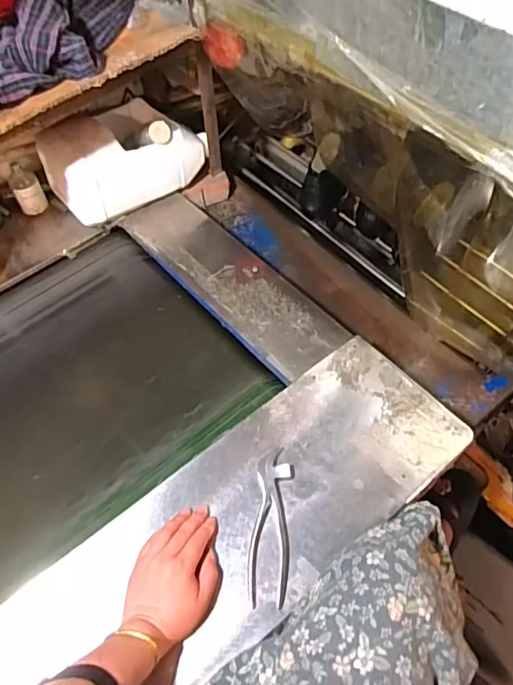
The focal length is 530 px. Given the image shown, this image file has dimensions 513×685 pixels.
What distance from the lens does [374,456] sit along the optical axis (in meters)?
0.704

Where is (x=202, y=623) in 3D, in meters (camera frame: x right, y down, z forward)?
(-0.061, 0.317, 0.597)

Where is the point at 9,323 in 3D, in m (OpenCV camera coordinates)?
(-0.421, -0.032, 0.908)

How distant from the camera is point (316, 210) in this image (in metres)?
1.084

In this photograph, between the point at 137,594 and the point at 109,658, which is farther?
the point at 137,594

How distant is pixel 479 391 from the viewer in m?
0.835

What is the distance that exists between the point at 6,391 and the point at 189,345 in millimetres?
289

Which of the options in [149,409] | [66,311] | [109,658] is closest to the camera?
[109,658]

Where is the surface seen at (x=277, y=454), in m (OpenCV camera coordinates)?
(0.028, 0.150, 0.709)

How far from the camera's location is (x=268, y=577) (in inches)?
24.54

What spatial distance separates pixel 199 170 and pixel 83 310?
1.177 feet

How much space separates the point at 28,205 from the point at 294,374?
2.002 ft

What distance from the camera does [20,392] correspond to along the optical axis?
0.817 m

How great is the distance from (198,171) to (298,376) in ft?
1.615

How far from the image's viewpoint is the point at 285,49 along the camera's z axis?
0.750 meters

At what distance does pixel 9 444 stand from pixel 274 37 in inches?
27.13

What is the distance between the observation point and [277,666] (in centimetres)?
52.2

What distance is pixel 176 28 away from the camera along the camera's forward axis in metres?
0.824

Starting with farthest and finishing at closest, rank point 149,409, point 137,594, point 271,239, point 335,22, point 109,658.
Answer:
point 271,239
point 149,409
point 335,22
point 137,594
point 109,658

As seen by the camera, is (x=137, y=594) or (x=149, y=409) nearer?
(x=137, y=594)

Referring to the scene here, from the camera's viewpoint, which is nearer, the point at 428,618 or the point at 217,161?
the point at 428,618

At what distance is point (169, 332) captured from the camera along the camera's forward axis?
84.5 cm

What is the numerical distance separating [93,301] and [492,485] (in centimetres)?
88.0
